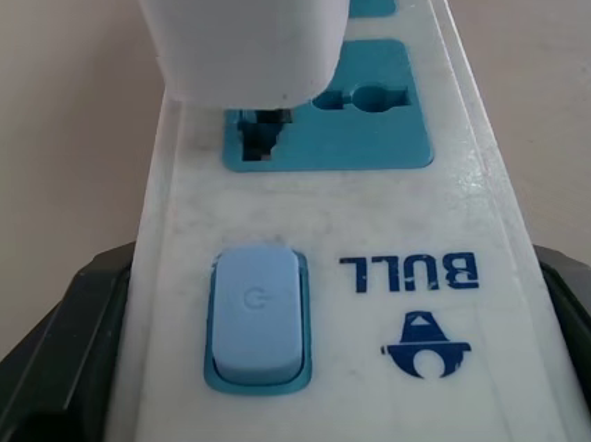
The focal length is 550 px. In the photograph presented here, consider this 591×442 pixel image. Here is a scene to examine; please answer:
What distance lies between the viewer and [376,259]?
0.252ft

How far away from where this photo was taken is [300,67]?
0.254 ft

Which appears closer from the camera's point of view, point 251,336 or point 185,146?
point 251,336

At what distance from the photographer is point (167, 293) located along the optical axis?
2.90 inches

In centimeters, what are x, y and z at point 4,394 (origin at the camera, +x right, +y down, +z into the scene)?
(-3.3, 2.0, 6.0)

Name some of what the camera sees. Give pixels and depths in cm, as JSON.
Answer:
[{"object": "power strip", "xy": [376, 283], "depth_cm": 7.5}]

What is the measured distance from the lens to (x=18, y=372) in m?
0.063

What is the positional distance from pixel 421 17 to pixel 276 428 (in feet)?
0.273

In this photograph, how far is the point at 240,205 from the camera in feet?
0.270

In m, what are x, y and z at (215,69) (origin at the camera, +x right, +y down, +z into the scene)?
(-0.011, -0.021, 0.077)

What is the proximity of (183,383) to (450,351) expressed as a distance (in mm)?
33

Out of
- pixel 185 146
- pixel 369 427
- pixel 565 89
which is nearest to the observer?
pixel 369 427

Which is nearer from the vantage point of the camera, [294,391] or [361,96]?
[294,391]

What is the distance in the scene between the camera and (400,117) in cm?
9.2

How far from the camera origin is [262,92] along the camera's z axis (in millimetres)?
80

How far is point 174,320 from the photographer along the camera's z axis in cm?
7.1
